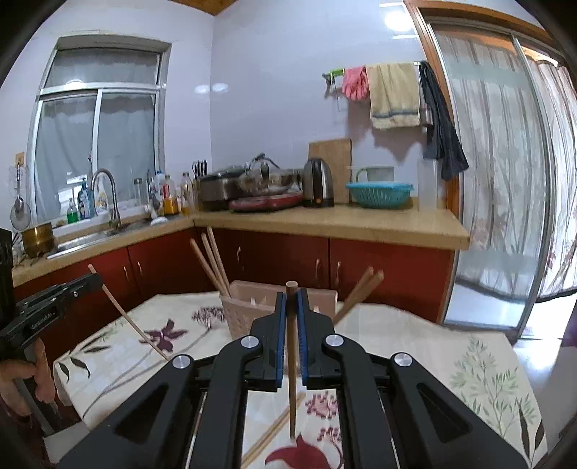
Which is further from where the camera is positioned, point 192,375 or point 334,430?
point 334,430

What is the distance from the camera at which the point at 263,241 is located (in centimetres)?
80.8

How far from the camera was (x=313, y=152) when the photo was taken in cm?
116.2

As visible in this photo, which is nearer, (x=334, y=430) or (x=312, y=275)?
(x=334, y=430)

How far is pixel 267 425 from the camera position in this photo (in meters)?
0.236

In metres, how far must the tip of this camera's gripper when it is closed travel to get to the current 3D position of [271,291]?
0.243

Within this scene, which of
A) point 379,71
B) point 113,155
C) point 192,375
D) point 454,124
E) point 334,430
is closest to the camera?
point 192,375

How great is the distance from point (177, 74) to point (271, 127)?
101.7cm

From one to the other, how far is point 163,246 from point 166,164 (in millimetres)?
818

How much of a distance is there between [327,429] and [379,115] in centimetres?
114.9

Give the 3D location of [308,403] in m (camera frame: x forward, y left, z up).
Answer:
(0.275, -0.026, -0.245)

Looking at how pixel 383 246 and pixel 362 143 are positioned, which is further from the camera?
pixel 362 143

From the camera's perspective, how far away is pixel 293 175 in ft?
3.361

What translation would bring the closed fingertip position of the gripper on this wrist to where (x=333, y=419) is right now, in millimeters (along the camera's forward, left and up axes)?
(109, -59, -216)

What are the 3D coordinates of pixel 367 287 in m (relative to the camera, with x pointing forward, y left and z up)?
(0.218, -0.079, -0.046)

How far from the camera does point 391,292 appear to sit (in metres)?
0.584

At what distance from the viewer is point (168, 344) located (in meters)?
0.405

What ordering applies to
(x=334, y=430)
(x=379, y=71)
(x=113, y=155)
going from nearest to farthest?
(x=334, y=430)
(x=379, y=71)
(x=113, y=155)

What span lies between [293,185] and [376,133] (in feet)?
1.679

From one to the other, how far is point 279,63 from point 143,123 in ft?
3.784

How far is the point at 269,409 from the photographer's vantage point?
265 mm

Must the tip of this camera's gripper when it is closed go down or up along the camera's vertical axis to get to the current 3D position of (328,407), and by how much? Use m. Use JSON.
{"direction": "down", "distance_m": 0.210}

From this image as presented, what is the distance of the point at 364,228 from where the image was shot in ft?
1.858

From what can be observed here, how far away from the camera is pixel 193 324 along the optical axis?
488 mm

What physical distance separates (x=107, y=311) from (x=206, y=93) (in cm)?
180.5

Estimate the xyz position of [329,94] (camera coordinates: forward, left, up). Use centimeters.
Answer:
(103.2, -21.5, 83.8)

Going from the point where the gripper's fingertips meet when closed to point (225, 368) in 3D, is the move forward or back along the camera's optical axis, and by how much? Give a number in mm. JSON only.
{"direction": "back", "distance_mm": 68}
